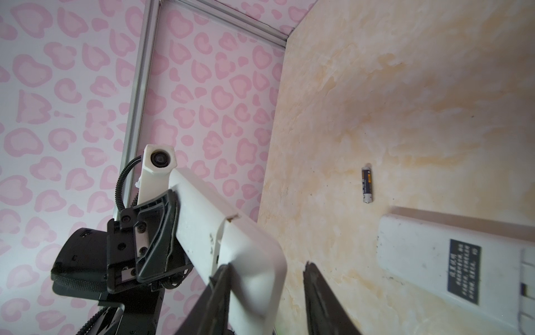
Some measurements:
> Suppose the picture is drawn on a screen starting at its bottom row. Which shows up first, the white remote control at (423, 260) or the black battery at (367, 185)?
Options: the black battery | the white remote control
the white remote control
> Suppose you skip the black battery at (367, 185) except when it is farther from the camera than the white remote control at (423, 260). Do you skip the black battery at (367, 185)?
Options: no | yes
no
